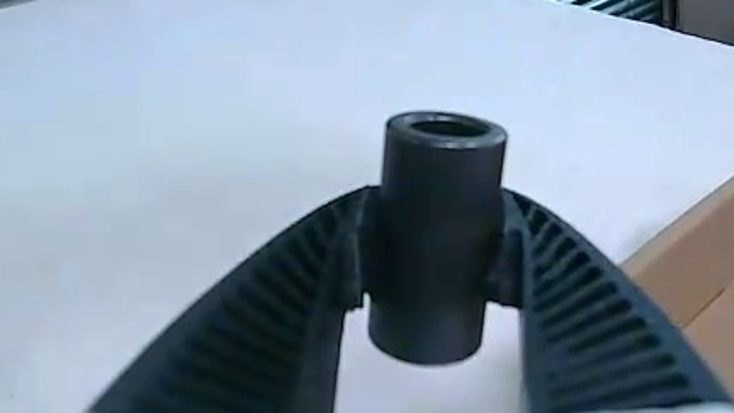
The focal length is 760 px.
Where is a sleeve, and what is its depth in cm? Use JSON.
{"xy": [434, 238], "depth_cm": 11.9}
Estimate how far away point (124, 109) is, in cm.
38.9
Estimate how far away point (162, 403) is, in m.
0.084
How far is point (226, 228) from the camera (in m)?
0.299
